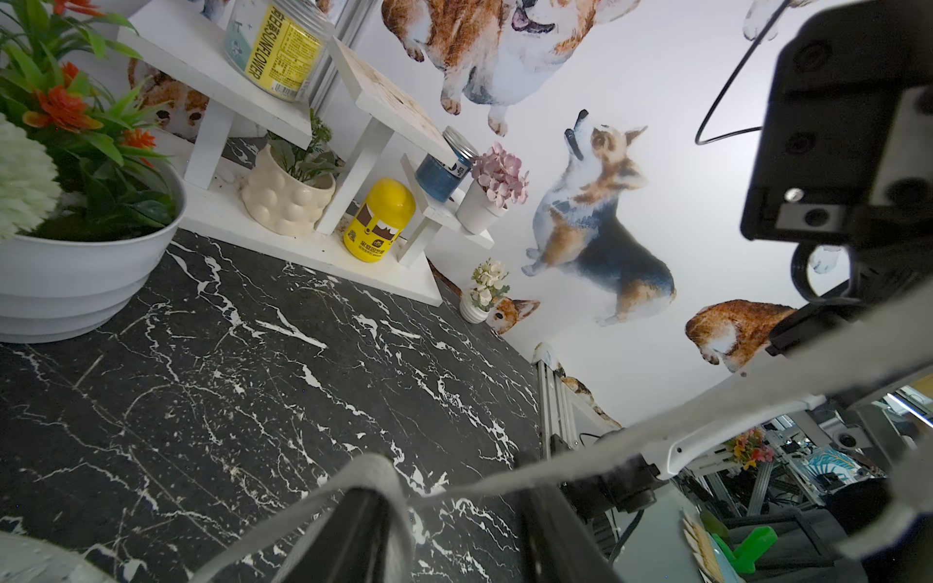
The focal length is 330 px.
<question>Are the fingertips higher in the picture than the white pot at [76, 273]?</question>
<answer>No</answer>
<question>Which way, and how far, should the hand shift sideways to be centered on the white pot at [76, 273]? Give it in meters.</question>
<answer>0.222 m to the left</answer>
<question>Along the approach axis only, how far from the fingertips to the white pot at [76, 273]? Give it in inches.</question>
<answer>About 4.3 in</answer>
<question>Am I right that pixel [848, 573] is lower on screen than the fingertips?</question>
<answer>Yes</answer>
